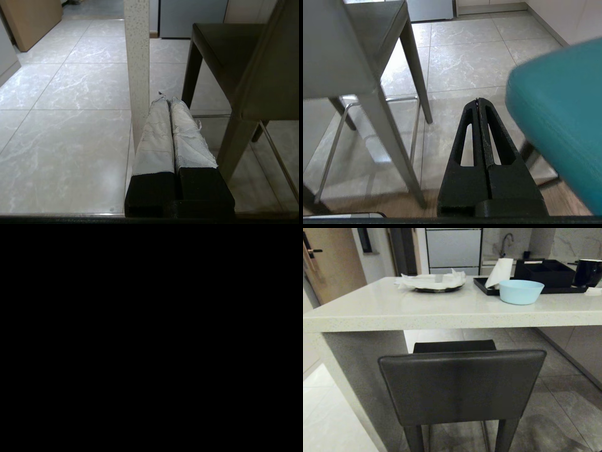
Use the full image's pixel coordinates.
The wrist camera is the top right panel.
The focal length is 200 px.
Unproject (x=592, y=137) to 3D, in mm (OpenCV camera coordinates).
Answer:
(129, 24, 178)

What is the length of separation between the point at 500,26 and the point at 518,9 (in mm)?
411

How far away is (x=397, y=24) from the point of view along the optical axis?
1.750ft

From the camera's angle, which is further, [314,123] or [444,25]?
[444,25]

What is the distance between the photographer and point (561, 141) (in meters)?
0.196

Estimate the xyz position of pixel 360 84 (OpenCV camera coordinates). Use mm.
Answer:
(-158, -49, 355)

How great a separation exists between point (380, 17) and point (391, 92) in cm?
76.1

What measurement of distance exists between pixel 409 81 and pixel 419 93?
0.493m

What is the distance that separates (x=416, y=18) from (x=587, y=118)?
209.3 centimetres

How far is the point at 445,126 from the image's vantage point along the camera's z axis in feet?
3.339

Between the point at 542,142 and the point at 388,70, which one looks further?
the point at 388,70

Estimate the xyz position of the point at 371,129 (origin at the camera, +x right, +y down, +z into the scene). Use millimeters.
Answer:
(-409, 88, 1035)

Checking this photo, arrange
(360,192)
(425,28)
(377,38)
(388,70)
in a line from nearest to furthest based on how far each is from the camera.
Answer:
(377,38) → (360,192) → (388,70) → (425,28)

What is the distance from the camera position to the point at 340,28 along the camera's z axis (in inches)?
11.25

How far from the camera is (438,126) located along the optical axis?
102.1 centimetres

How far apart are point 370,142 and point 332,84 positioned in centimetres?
68.1

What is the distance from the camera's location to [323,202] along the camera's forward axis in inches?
30.98

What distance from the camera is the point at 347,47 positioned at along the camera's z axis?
306mm

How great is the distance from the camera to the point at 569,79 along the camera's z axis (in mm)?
234

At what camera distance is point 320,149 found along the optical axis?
3.193 ft

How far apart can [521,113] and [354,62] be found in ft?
0.871

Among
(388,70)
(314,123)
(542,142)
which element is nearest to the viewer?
(542,142)

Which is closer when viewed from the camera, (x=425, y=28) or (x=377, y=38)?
(x=377, y=38)
